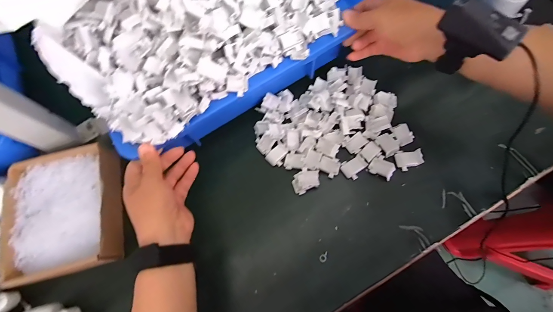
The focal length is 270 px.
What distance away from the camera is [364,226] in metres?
0.363

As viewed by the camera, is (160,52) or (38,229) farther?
(38,229)

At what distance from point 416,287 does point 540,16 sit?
0.492 metres

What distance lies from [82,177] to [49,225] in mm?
72

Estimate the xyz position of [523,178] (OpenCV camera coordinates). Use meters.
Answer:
(0.336, 0.030, 0.365)

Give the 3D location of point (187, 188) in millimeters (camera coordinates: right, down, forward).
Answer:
(-122, 45, 368)

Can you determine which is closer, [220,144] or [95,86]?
[95,86]

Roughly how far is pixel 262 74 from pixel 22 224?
1.278 ft

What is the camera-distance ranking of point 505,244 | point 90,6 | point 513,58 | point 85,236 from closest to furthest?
point 513,58 → point 90,6 → point 85,236 → point 505,244

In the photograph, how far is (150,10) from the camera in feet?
1.009

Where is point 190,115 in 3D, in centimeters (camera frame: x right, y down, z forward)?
(-10.9, -5.1, 33.9)

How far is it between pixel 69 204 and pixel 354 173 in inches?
15.81

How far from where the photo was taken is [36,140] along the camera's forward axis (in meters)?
0.387

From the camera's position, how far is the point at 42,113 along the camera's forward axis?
38.9 centimetres

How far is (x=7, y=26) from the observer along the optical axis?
0.274 metres

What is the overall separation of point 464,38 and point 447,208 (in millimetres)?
220

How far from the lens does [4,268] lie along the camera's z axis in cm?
35.0

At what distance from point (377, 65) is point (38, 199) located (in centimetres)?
56.0

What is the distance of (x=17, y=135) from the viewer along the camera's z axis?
36.6 centimetres

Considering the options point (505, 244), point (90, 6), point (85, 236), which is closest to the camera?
point (90, 6)

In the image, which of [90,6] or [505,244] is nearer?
[90,6]

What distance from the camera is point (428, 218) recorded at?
14.33 inches

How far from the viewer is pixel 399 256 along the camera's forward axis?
0.349 metres
